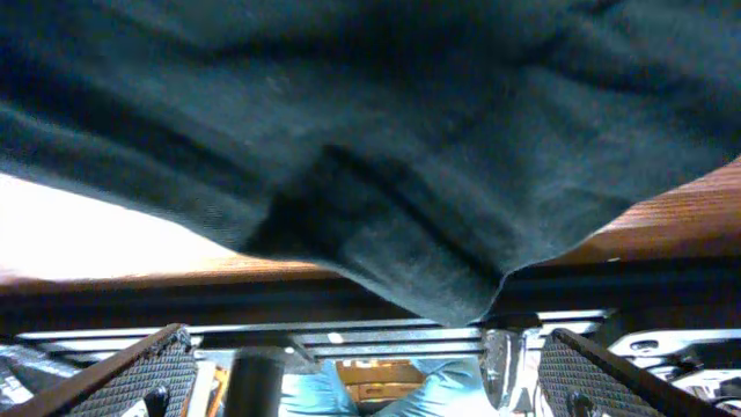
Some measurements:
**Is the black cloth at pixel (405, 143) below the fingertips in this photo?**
No.

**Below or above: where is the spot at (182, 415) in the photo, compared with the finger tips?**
The spot at (182, 415) appears below the finger tips in the photo.

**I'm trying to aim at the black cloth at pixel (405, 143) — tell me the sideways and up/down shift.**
Roughly 8 mm to the right and 51 mm up.

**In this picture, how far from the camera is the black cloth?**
Depth: 76 mm.

